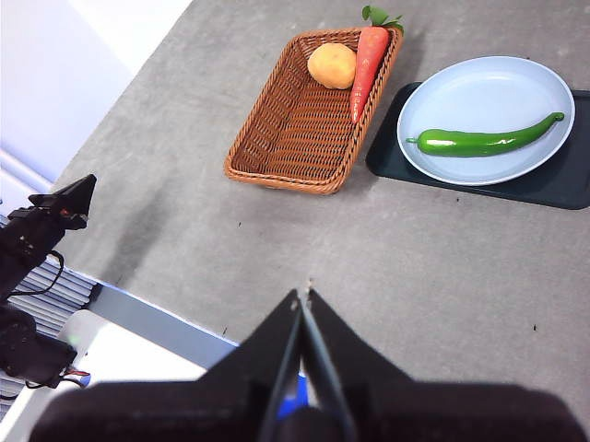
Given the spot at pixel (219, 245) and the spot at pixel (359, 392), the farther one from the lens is the spot at pixel (219, 245).
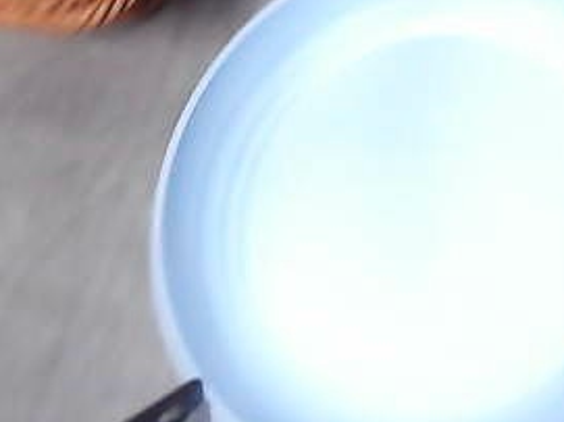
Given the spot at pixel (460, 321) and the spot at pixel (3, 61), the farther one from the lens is the spot at pixel (3, 61).
